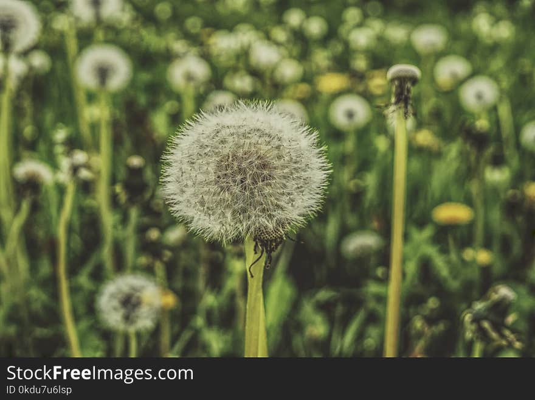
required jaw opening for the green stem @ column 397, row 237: 0.5 cm.
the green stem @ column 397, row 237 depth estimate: 41.5 cm.
